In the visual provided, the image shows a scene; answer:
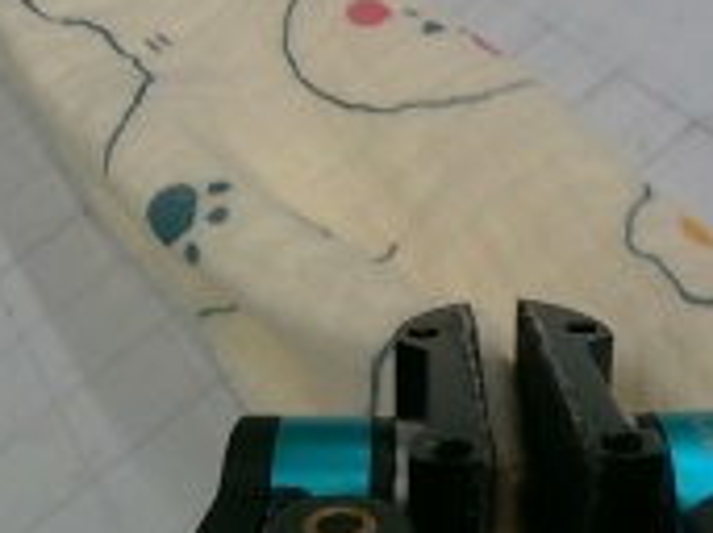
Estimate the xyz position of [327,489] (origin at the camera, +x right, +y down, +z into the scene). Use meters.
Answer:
(-0.003, 0.020, 0.080)

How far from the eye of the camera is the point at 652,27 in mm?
170

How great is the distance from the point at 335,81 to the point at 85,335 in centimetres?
6.7

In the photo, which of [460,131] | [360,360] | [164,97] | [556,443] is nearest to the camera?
[556,443]

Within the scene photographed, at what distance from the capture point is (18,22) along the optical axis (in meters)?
0.20

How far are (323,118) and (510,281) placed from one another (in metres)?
0.05

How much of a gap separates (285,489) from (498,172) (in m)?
0.08

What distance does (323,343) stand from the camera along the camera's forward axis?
0.13 metres

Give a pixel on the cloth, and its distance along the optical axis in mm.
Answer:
(352, 118), 159 mm

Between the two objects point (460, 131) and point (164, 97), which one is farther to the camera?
point (164, 97)

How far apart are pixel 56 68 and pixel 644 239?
0.412ft

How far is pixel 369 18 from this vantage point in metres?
0.17

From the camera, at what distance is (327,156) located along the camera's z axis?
158 millimetres

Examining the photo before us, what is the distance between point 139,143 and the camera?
171mm

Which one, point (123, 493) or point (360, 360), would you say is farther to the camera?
point (123, 493)

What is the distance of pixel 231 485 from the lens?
0.08 metres

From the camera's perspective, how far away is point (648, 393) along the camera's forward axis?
108mm

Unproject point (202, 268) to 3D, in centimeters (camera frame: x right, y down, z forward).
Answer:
(-2.4, 0.1, 14.7)
